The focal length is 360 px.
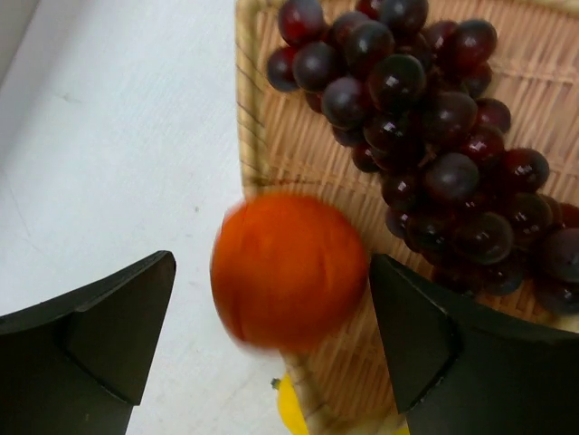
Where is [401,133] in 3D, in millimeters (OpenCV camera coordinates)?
(45, -33, 135)

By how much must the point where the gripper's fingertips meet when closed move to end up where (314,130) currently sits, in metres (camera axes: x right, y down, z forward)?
(0.023, -0.066, 0.045)

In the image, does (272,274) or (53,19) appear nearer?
(272,274)

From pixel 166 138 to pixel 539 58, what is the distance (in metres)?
0.217

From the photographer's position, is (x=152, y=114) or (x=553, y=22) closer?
(x=553, y=22)

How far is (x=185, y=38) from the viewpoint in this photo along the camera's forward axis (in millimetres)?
235

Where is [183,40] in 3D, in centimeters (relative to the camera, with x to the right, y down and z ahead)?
(-6.6, -12.0, 23.5)

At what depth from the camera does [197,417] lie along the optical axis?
0.828 feet

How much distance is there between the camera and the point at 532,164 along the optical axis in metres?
0.136

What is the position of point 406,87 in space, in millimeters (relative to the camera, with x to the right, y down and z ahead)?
(43, -46, 121)

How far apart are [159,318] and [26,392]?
0.224ft

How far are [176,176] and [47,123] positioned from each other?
12.8cm

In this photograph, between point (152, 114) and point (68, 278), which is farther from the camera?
point (68, 278)

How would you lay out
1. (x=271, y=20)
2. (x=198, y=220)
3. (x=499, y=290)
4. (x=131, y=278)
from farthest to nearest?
1. (x=198, y=220)
2. (x=271, y=20)
3. (x=499, y=290)
4. (x=131, y=278)

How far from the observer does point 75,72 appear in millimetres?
266

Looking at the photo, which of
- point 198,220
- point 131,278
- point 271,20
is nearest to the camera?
point 131,278

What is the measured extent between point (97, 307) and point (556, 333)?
104 millimetres

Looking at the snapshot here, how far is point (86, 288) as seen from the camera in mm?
102

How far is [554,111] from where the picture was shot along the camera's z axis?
16.3 cm

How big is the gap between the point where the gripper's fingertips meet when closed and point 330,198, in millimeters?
63

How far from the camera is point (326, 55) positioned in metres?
0.142

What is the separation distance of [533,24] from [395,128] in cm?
9.3

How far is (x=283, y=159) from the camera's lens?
0.197 m

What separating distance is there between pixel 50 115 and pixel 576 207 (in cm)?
34.6

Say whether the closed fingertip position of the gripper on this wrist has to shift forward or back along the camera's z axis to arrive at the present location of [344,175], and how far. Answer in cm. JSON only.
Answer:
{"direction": "forward", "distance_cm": 4.4}

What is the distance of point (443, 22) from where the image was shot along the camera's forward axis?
15.3cm

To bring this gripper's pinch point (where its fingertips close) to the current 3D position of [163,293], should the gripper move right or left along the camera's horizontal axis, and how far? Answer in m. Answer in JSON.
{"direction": "left", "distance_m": 0.042}
